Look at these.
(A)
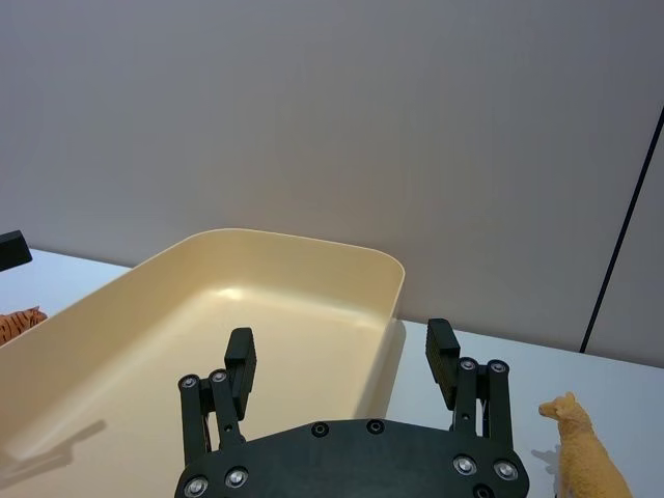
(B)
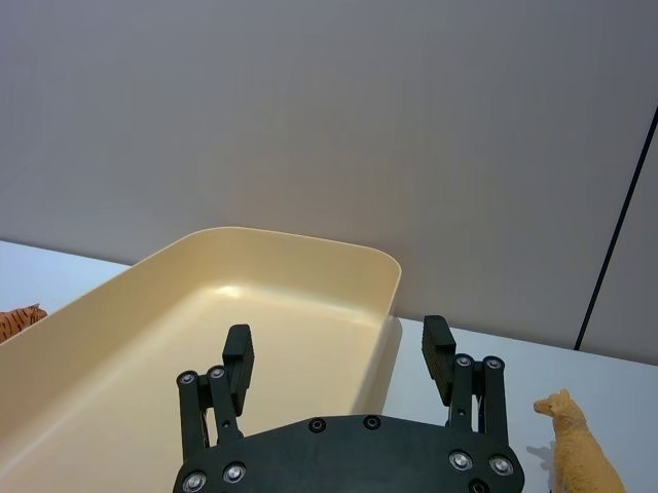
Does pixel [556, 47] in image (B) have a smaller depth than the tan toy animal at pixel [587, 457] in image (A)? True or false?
false
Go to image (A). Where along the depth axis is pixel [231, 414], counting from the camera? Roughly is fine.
about 0.14 meters
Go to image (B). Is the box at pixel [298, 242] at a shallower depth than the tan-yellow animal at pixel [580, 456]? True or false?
false
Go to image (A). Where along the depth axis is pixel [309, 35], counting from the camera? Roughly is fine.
about 0.36 meters
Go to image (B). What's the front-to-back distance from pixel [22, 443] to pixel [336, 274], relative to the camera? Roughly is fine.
about 0.15 meters
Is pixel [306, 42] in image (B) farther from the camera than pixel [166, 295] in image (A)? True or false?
false
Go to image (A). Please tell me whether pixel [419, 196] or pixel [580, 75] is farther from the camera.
pixel [419, 196]
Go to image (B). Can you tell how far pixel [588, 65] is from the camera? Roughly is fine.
about 0.31 meters
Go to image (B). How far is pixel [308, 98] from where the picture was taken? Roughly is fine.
about 0.39 meters
